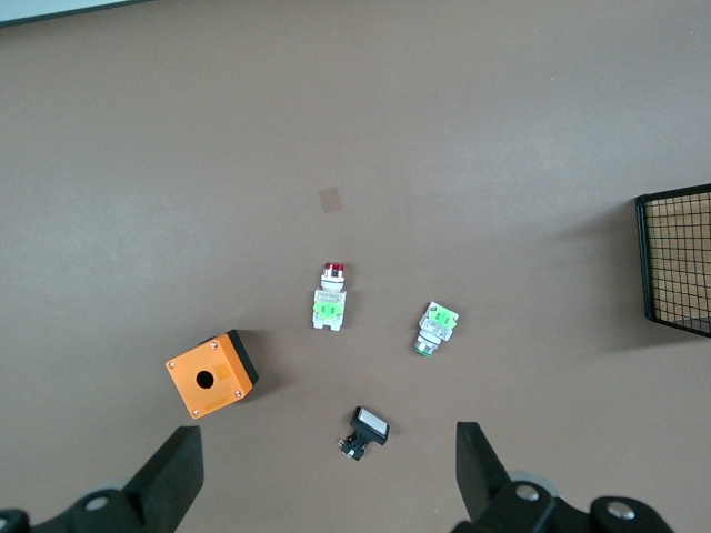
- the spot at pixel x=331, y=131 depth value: 21.1 inches.
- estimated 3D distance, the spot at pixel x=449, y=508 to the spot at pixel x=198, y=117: 23.8 inches.
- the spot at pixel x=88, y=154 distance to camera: 21.6 inches.
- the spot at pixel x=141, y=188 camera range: 21.7 inches.
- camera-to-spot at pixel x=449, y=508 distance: 22.4 inches.
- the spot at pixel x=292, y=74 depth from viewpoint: 21.0 inches.
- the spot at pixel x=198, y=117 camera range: 21.3 inches.
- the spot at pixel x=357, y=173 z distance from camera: 21.2 inches.
